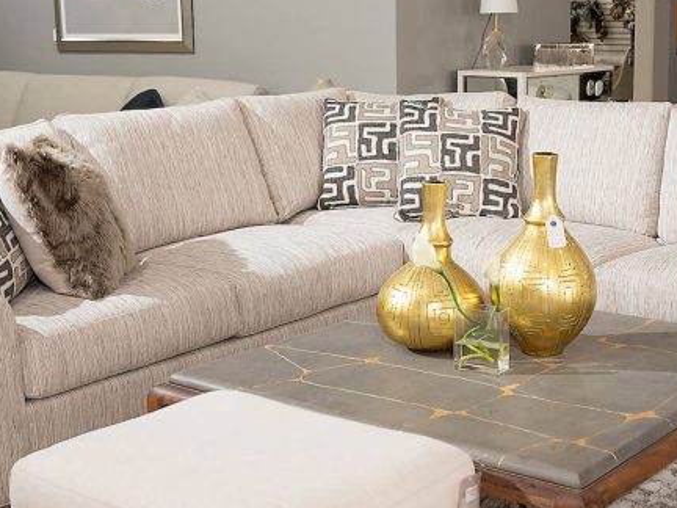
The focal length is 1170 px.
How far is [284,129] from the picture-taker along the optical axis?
4.36m

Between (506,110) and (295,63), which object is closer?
(506,110)

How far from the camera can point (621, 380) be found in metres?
2.47

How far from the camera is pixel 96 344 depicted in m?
3.10

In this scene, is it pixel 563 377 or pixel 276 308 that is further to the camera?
pixel 276 308

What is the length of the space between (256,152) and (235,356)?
5.19ft

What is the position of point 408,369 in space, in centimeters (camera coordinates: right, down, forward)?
(16, 26, 261)

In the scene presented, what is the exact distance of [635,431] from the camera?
2175mm

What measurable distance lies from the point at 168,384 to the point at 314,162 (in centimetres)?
184

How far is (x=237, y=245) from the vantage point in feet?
12.4

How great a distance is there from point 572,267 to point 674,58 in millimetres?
5972

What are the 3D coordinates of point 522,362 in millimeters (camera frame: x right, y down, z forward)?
(416, 247, 2623)

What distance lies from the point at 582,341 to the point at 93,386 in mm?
1274

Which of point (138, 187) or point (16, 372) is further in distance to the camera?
point (138, 187)

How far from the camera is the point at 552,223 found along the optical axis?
2.58 m

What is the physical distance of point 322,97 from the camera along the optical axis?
459cm

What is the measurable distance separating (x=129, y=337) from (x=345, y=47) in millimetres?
2715

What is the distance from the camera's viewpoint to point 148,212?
12.5ft

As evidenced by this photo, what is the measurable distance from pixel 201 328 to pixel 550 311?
1171mm

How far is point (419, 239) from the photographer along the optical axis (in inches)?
104

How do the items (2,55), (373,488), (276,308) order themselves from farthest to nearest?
1. (2,55)
2. (276,308)
3. (373,488)

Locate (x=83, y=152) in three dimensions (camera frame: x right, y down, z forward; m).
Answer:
(-0.73, -0.29, 3.54)

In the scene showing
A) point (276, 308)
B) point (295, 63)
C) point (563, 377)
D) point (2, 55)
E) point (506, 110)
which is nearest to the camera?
point (563, 377)
